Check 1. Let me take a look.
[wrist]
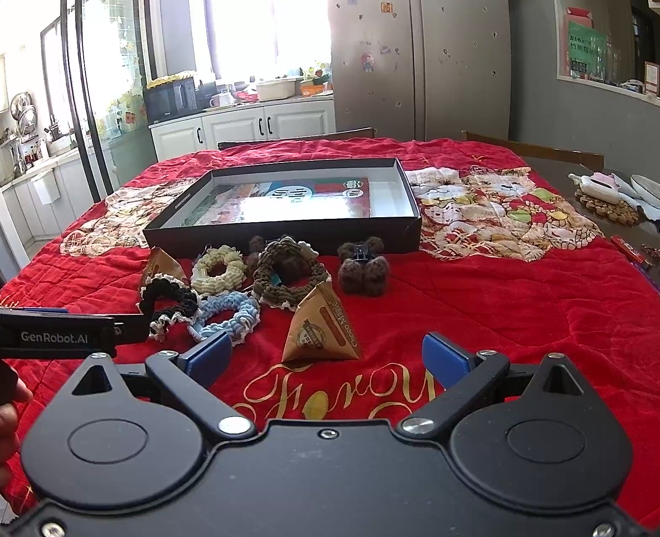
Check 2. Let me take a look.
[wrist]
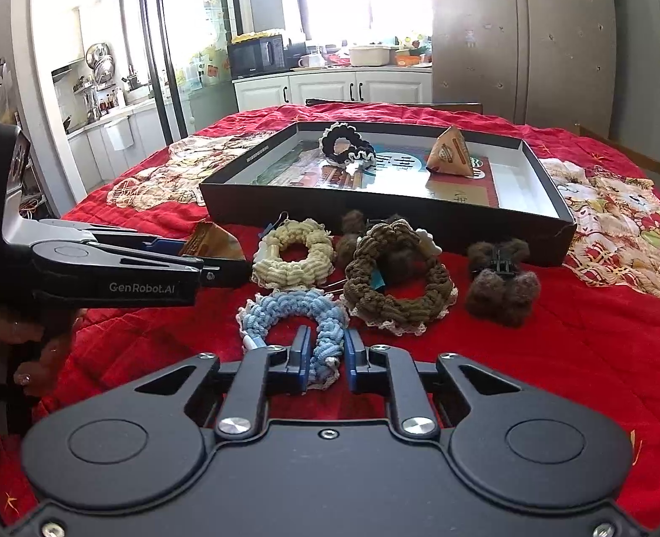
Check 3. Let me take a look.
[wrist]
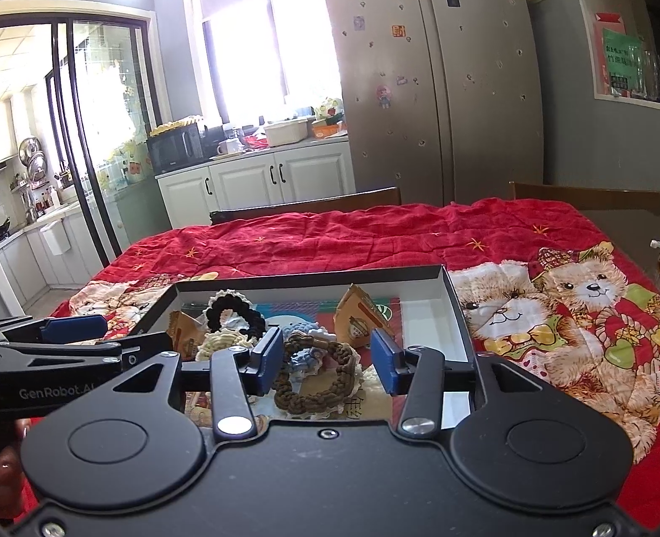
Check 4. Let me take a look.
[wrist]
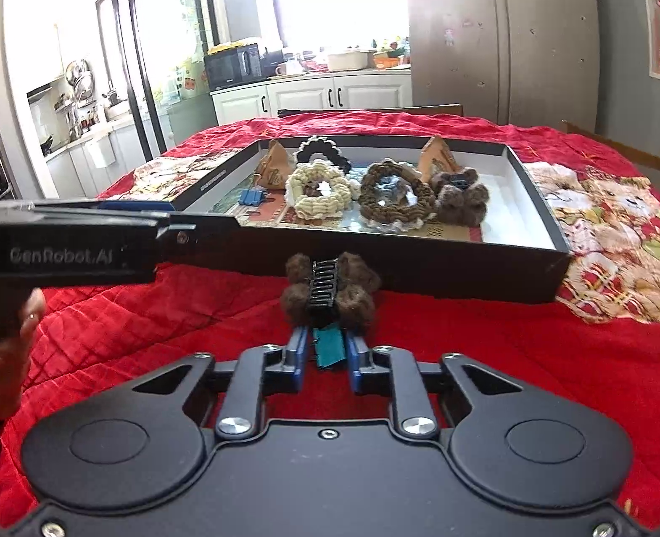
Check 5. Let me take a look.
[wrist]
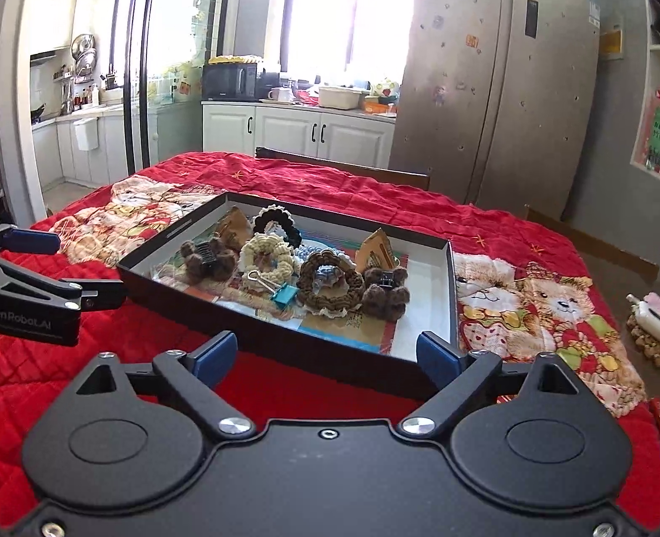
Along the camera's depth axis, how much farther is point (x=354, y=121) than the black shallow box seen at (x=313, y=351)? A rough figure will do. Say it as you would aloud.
One thousand four hundred forty-four millimetres
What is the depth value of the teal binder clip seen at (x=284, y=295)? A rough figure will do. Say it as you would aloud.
Two hundred ninety-three millimetres
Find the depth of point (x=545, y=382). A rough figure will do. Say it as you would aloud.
Seventy-three millimetres
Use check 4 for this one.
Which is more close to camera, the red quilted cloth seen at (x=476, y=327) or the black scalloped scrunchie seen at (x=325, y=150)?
The red quilted cloth
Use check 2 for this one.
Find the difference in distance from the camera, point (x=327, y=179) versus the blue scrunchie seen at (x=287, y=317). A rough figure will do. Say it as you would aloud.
One hundred sixty-three millimetres
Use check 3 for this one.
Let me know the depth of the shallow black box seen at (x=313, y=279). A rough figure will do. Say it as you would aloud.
Three hundred thirty-three millimetres
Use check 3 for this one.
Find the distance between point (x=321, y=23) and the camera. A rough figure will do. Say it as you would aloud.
One thousand six hundred twenty-three millimetres
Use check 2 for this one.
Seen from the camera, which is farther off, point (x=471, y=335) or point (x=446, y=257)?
Point (x=446, y=257)
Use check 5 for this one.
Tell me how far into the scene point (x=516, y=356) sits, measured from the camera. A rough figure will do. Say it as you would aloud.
Two hundred sixty-eight millimetres
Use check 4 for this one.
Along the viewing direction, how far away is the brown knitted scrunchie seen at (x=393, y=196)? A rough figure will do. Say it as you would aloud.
Two hundred seventy-two millimetres
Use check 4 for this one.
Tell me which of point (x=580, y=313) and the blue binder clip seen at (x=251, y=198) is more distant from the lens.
The blue binder clip seen at (x=251, y=198)
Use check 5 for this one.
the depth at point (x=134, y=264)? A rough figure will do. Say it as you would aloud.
Two hundred eighty-seven millimetres
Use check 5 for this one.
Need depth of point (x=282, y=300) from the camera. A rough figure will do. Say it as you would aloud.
Two hundred eighty-six millimetres
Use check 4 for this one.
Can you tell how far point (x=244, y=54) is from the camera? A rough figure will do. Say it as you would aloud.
One thousand six hundred one millimetres
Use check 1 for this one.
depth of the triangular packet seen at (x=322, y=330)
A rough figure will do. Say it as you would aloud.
Two hundred seven millimetres
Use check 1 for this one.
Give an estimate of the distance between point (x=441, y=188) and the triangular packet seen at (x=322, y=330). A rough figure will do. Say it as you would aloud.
Three hundred forty-five millimetres
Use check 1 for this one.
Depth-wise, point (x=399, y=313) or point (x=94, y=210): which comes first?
Point (x=399, y=313)
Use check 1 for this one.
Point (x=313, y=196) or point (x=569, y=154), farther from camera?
Point (x=569, y=154)
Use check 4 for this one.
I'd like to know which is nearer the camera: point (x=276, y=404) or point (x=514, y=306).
Point (x=276, y=404)
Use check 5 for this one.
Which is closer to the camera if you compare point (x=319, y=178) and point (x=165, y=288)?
Point (x=165, y=288)
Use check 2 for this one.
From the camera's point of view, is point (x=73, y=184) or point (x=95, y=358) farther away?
Point (x=73, y=184)
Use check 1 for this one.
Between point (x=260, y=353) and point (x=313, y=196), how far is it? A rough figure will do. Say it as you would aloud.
Two hundred eighty-two millimetres
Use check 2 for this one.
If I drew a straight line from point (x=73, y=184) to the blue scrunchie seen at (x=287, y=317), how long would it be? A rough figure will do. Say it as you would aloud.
One thousand five hundred twenty-four millimetres
